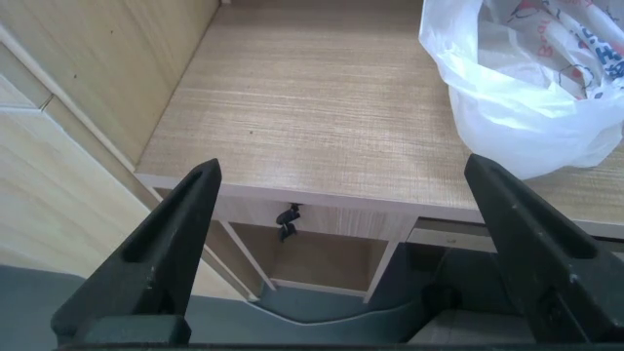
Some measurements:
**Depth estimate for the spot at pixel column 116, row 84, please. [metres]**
Roughly 0.285 metres.

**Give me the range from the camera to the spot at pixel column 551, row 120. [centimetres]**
Roughly 23.6 centimetres.

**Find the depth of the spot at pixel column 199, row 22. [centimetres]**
Roughly 41.2 centimetres.

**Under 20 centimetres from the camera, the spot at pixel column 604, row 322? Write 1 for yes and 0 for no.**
1

